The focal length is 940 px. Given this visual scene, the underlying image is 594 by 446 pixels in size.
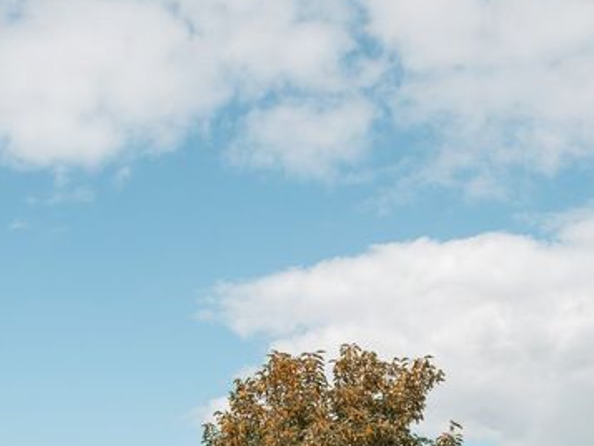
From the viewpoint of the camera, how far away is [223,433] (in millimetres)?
21931

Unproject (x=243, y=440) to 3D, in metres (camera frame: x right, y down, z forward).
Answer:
(-1.21, 5.01, 21.43)

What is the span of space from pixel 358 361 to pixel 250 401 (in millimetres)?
2713

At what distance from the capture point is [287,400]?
21.6 metres

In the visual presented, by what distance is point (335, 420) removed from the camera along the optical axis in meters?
21.2

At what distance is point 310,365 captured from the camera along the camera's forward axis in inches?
873

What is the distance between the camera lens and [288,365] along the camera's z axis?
22.1 meters

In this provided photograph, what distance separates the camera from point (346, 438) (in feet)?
66.2

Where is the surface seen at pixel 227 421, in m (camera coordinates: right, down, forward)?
(-1.62, 4.67, 21.80)

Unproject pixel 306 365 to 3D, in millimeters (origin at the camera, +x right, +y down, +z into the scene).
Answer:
(242, 3418, 22194)

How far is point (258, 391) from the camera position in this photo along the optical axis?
2225 cm

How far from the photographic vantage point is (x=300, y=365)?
22.2 m

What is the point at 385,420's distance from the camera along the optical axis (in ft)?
68.2
